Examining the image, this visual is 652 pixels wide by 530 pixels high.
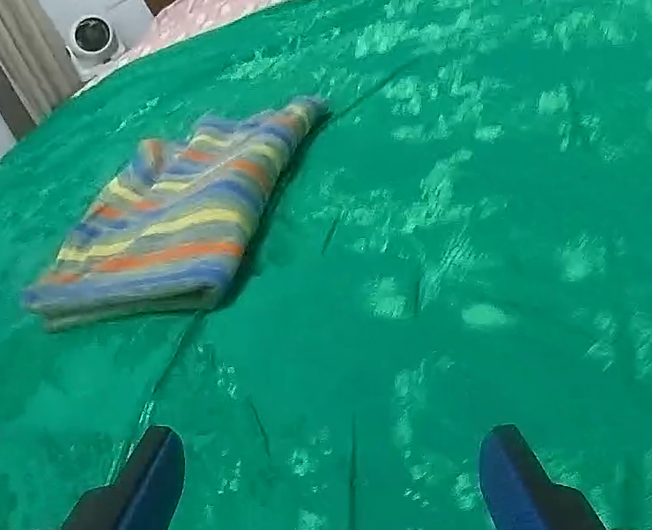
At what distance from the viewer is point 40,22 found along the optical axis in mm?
2175

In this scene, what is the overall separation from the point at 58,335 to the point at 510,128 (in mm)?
359

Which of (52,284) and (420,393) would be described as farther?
(52,284)

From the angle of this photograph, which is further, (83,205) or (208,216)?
(83,205)

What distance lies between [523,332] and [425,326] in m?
0.046

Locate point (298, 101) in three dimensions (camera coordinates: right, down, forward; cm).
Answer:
(-2.6, -15.2, 49.0)

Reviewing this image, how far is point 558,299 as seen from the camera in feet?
0.747

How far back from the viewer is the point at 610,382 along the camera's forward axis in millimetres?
185

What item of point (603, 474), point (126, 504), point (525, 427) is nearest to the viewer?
point (126, 504)

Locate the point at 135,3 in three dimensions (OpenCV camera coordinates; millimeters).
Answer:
(-831, -1152, 2081)

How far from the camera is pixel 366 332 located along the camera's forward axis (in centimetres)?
25.6

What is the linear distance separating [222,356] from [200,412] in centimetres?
3.6

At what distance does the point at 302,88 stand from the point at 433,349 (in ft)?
1.391

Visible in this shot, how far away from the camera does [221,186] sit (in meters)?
0.384

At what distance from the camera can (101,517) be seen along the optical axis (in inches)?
3.10

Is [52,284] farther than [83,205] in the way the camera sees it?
No

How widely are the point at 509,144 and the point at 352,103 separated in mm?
192

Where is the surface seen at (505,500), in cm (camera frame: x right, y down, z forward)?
(3.3, 4.2, 8.8)

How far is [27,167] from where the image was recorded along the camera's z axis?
858mm

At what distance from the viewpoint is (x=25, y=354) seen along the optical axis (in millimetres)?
363

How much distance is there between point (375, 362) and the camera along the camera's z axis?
0.784 ft

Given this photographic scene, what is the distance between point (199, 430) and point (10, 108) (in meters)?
2.532

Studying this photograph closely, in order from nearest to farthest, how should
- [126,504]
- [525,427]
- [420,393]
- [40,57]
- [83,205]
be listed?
1. [126,504]
2. [525,427]
3. [420,393]
4. [83,205]
5. [40,57]
